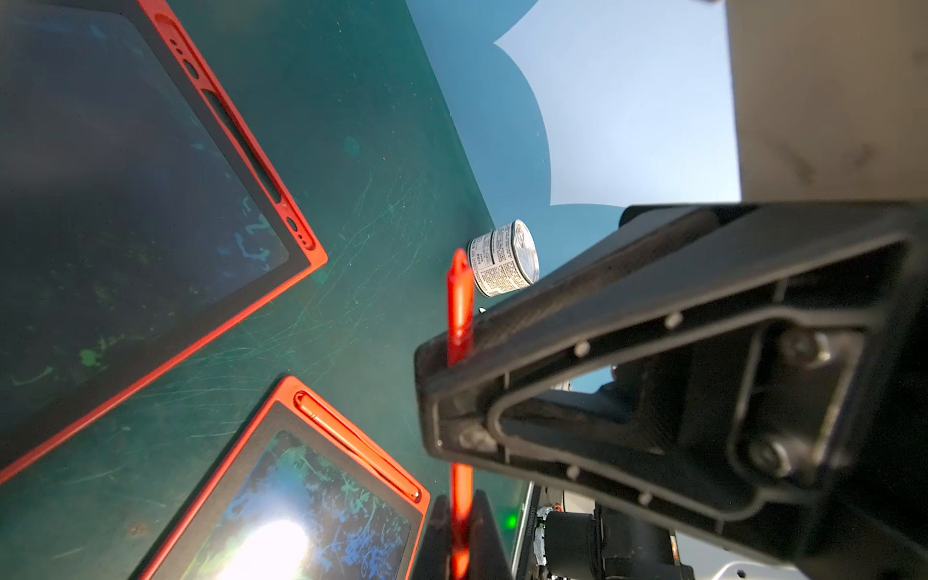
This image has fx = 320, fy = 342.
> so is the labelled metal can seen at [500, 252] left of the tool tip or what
no
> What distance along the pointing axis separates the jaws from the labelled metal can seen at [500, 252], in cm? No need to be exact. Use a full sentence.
The approach depth from the fingertips to the labelled metal can seen at [500, 252] is about 28 cm.
